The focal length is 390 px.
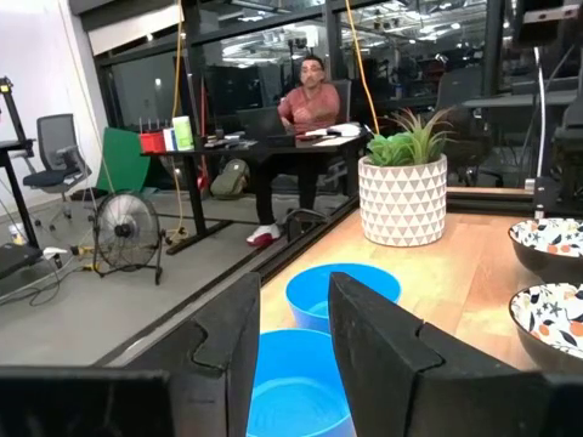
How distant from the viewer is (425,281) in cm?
51.3

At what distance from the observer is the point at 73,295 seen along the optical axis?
2347 millimetres

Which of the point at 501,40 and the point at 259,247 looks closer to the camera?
the point at 501,40

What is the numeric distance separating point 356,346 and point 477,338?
367 millimetres

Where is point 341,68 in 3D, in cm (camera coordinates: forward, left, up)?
(336.5, -41.7, 126.4)

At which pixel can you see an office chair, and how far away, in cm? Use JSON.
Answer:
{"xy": [57, 153], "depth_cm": 332.0}

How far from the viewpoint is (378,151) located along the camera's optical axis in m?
0.63

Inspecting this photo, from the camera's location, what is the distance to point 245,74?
357.2 centimetres

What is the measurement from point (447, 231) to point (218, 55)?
3434mm

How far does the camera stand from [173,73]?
3772mm

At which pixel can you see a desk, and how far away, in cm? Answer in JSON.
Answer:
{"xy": [282, 149], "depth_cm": 203.6}

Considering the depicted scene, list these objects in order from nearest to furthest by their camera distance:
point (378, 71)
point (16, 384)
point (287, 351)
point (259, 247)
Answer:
point (16, 384) < point (287, 351) < point (259, 247) < point (378, 71)

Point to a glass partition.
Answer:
[232, 109]

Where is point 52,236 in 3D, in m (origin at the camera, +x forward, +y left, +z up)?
(3.409, 2.179, -0.160)

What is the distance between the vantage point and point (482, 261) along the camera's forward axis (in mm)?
551

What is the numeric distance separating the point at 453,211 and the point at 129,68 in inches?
161.44

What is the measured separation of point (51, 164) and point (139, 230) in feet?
4.93

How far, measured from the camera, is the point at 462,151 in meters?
1.31

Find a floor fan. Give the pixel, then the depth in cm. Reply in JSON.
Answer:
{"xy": [122, 225], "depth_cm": 248.8}

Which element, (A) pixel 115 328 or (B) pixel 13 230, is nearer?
(A) pixel 115 328

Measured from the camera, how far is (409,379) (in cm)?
6.2
